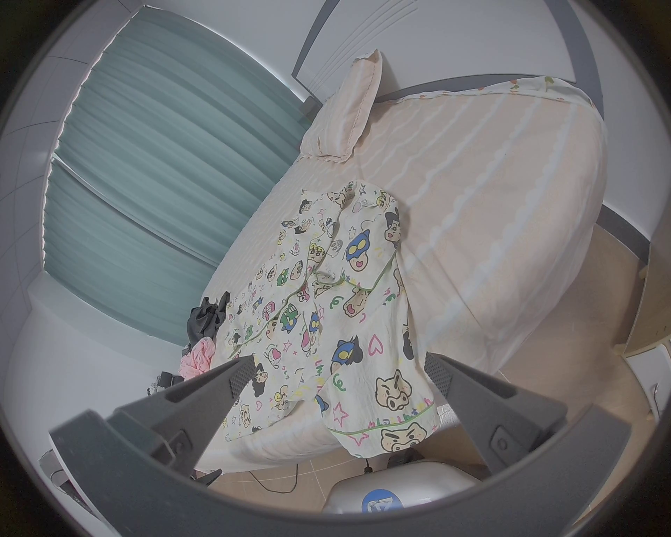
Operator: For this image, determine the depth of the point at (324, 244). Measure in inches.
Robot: 14.1 inches.
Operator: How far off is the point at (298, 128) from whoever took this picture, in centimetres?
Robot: 137.6 centimetres.
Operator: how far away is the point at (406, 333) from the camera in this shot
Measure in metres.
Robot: 0.174 metres.
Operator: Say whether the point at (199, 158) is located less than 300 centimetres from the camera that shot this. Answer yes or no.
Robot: Yes.
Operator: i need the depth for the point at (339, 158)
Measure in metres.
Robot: 0.554 metres.
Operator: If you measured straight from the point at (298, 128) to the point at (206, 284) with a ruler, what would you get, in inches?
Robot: 73.9 inches.
